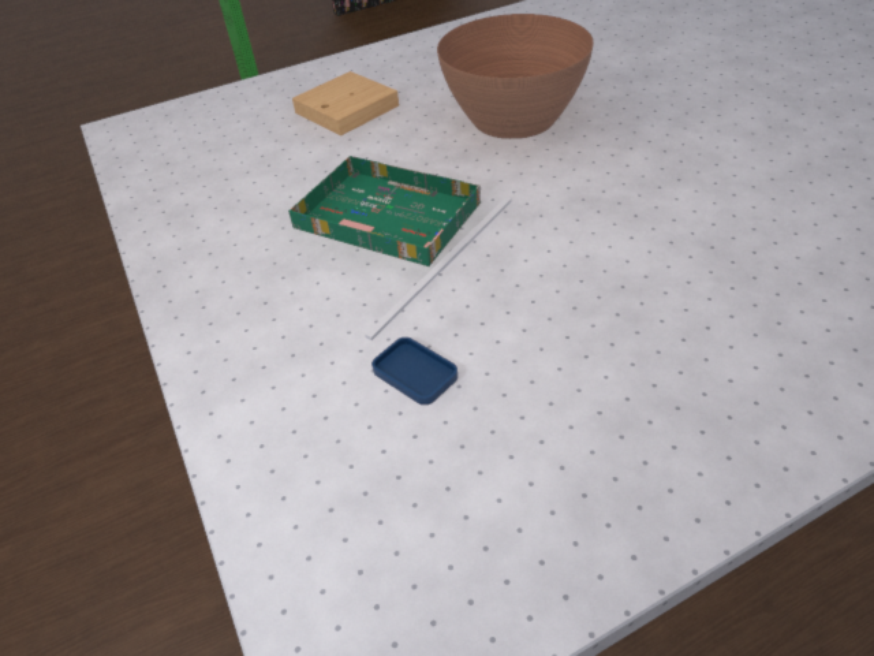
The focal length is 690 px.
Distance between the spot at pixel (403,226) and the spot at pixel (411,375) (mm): 261 millimetres
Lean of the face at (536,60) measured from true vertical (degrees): 25°
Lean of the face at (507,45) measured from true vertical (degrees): 20°
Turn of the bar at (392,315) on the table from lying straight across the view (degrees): 55°
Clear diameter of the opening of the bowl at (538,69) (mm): 222 millimetres
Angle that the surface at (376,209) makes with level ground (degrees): 0°
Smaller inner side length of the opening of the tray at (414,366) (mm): 50 millimetres
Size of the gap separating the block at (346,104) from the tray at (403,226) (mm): 113 millimetres
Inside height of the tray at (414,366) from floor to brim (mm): 8 millimetres
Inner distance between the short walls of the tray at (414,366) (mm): 76 millimetres
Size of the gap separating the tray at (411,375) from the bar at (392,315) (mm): 29 millimetres
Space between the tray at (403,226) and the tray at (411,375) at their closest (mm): 130 millimetres
